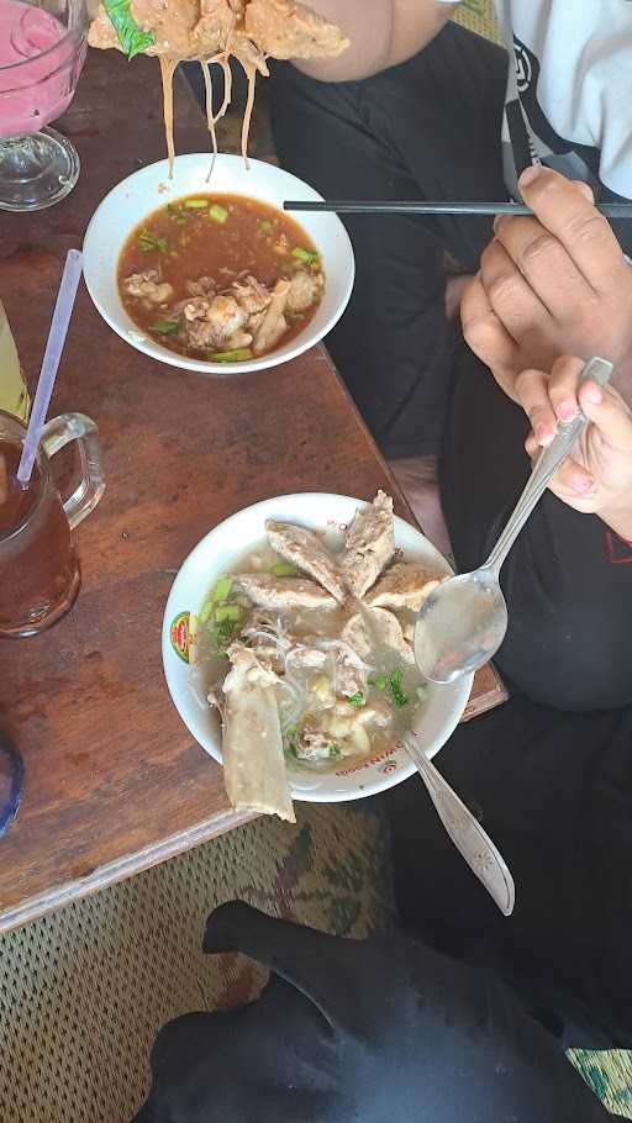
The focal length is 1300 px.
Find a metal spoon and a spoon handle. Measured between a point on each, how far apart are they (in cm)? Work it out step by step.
Metal spoon: pixel (479, 592), depth ≈ 72.4 cm
Spoon handle: pixel (547, 467), depth ≈ 69.2 cm
Gap across the image ≈ 7.5 cm
Depth gap = 72.4 − 69.2 = 3.2 cm
Straight-line distance = √(gap across the image² + depth gap²) = √(7.5² + 3.2²) = 8.2 cm
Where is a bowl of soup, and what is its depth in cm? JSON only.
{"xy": [307, 648], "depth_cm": 69.4}
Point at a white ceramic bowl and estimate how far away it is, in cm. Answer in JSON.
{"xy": [221, 562], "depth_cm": 70.1}
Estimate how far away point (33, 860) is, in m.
0.649
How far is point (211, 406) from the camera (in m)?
0.762
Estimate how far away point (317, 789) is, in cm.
64.5
